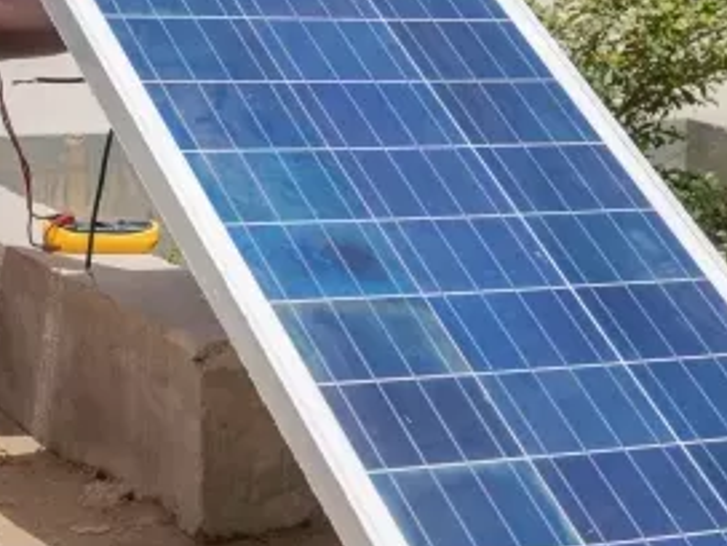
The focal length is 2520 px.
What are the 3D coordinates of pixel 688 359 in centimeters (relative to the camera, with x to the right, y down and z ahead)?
(47, 13, 368)

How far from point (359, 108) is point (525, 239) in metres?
0.35

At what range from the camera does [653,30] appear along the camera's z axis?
5118 mm

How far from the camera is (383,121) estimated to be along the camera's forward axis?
154 inches

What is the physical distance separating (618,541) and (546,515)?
10 cm

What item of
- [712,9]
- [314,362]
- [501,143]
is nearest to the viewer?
[314,362]

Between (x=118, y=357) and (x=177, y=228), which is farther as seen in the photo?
(x=118, y=357)

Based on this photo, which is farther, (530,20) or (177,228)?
(530,20)

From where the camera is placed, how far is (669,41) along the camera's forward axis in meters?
5.12

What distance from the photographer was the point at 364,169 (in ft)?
12.4

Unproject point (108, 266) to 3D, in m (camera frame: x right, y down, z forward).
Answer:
(-0.48, -0.01, 4.69)

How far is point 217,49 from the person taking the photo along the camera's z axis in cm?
391

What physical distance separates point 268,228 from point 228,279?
16 centimetres

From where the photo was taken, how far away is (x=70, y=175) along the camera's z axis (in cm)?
669

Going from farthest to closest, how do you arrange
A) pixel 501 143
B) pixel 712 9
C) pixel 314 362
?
pixel 712 9
pixel 501 143
pixel 314 362

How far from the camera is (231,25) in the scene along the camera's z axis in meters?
3.98

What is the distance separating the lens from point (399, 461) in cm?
328

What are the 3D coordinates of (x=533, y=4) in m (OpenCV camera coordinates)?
(0.36, -0.58, 5.38)

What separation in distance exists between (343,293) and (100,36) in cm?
60

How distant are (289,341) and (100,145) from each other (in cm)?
341

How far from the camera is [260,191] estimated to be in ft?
12.0

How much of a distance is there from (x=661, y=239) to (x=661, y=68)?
1.36 m

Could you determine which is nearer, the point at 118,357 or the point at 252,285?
the point at 252,285
